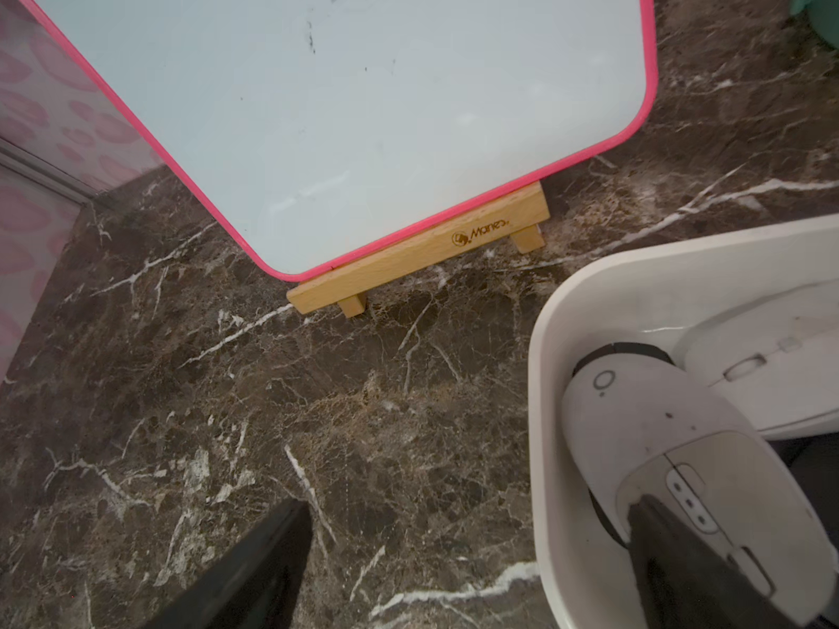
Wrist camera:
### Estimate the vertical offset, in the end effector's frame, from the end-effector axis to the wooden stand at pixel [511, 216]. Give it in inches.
Up by 1.7 in

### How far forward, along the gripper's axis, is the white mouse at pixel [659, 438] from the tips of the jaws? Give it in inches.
1.6 in

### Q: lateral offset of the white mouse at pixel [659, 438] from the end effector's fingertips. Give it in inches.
Right by 2.9 in

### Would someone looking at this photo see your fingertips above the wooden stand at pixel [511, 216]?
No

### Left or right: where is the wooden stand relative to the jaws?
Right

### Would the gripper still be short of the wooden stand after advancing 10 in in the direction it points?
No

